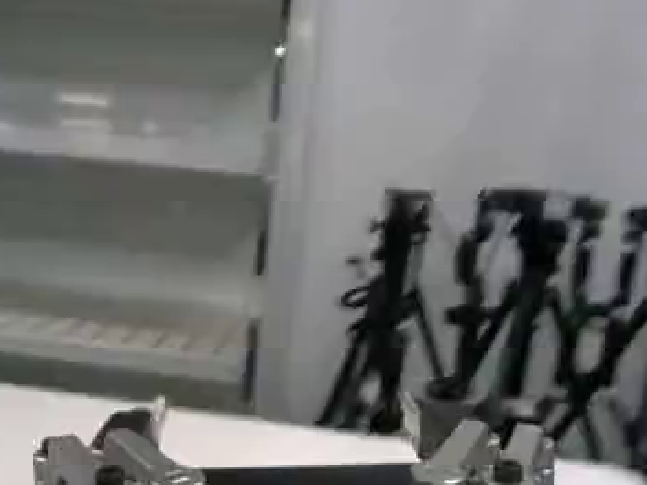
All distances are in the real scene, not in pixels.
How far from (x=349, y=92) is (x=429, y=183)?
303 mm

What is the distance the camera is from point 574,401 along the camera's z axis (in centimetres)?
124.8

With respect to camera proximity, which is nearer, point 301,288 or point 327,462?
point 327,462

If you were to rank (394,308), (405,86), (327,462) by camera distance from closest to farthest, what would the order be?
1. (327,462)
2. (394,308)
3. (405,86)

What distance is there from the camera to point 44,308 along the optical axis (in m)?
1.244

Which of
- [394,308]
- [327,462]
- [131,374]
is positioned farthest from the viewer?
[131,374]

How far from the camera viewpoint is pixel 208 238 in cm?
139.9

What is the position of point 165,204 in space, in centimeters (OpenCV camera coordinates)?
(-36.8, -8.8, 139.7)

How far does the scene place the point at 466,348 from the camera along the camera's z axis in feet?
3.813

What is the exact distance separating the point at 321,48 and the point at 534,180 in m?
0.626

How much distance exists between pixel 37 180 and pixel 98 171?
15.0cm

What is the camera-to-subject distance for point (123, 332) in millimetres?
1160

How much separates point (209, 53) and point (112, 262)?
533mm

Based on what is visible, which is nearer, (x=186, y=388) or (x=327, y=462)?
(x=327, y=462)

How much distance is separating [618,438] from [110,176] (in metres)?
1.329

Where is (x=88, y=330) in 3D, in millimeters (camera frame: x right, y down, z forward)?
(-459, 171, 1143)

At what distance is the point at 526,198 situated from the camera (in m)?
1.160

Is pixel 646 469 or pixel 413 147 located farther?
pixel 413 147

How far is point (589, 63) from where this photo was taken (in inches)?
61.86

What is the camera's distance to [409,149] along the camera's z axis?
1.553 m

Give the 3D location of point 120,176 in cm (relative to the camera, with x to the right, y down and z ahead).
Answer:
(-47.5, -15.3, 139.5)

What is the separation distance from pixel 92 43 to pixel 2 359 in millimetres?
779

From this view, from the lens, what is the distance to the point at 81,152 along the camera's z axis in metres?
1.016
